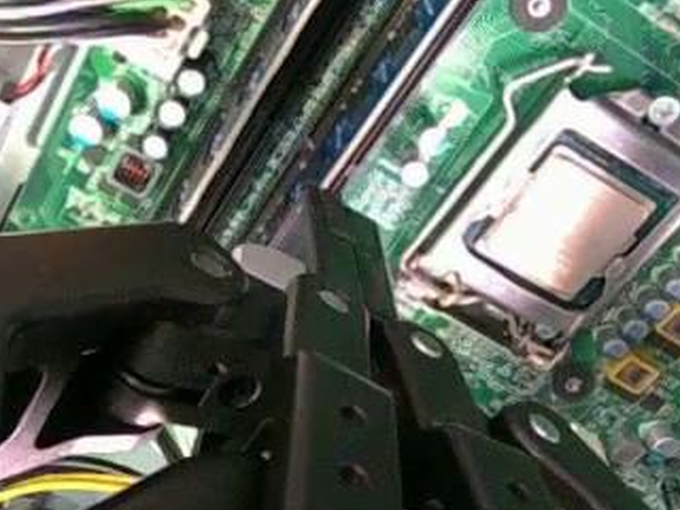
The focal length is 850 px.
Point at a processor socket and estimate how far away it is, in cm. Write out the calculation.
Location: (555, 217)
Edge pixels: (461, 319), (647, 121)
Apparent size = √((647 - 461)² + (319 - 121)²) = 272 px
Actual size ≈ 6.6 cm
Depth = focal length · actual size / apparent size = 850 · 6.6 / 272 = 20.6 cm
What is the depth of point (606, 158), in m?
0.194
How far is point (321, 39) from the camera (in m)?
0.187
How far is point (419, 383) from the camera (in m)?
0.120
